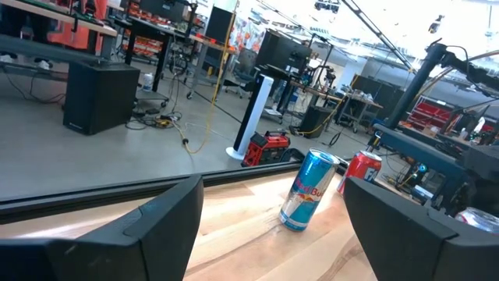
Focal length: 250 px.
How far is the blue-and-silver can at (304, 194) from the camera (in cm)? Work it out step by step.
Actual size ≈ 13.7 cm
Edges: (289, 227), (325, 152)
Size in pixels = √((325 - 289)² + (227 - 152)²) = 83 px
Depth = focal length × actual size / size in pixels = 250 × 13.7 / 83 = 41.3 cm
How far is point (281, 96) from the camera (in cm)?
460.0
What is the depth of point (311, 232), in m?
0.433
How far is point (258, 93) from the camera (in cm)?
250.7
